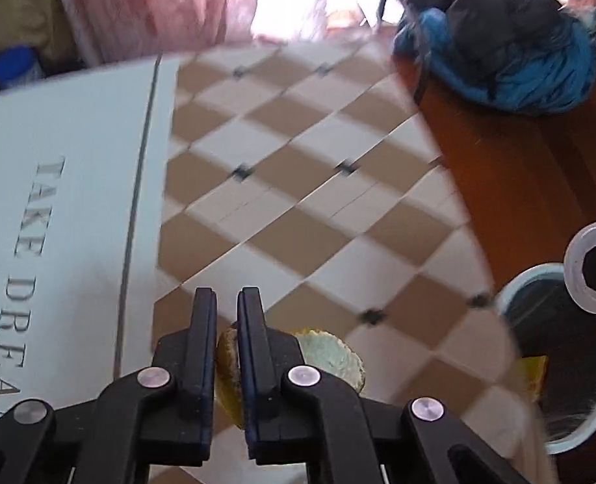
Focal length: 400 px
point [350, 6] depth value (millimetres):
1017
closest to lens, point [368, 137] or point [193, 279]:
point [193, 279]
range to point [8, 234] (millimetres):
258
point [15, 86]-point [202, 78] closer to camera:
point [202, 78]
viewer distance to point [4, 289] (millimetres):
238
